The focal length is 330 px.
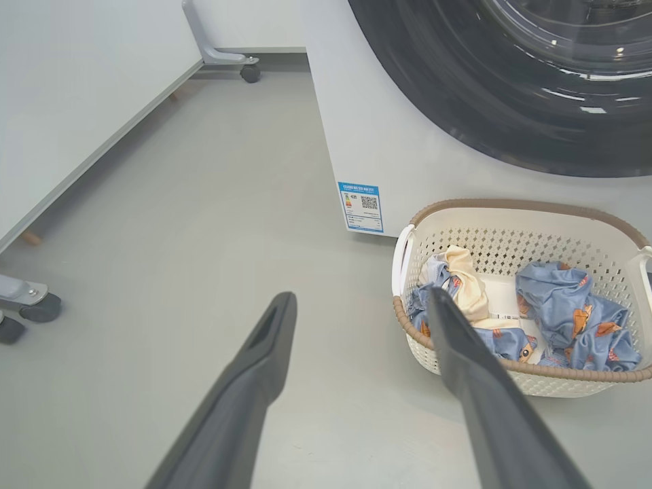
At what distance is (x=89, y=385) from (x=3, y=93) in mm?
575

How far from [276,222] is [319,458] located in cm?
42.9

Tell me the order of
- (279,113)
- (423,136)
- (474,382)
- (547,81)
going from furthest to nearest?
(279,113) → (423,136) → (547,81) → (474,382)

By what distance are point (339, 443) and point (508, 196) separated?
0.39 metres

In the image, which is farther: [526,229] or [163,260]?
[163,260]

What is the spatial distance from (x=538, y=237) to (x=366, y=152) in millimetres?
266

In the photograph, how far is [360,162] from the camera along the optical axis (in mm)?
475

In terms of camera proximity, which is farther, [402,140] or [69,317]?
[69,317]

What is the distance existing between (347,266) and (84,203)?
0.69 metres

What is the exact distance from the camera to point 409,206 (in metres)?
0.50

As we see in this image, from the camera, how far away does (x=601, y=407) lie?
0.37 m

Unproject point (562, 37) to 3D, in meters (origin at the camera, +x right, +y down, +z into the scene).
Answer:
(0.227, -0.200, 0.301)

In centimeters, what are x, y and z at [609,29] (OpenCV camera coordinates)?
(26.6, -20.4, 28.7)

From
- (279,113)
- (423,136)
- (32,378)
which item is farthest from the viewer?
(279,113)

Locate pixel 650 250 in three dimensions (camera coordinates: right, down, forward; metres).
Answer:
(0.364, 0.005, 0.333)

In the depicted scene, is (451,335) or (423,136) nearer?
(451,335)

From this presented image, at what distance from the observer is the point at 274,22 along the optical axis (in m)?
0.93

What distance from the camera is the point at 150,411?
1.580 feet

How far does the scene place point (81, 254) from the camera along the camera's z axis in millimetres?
726

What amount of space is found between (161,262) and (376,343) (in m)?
0.45

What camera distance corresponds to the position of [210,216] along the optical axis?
28.70 inches

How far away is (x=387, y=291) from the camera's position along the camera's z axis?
535mm

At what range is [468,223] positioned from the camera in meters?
0.45
